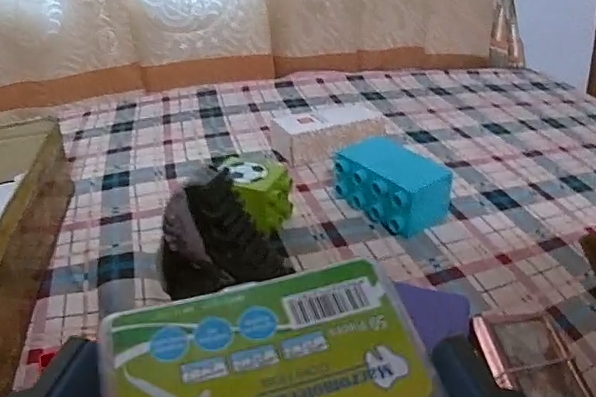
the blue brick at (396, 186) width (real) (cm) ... 5
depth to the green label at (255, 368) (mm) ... 104
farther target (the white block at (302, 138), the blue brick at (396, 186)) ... white block
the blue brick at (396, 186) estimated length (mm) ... 78
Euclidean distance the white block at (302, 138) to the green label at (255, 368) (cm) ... 25
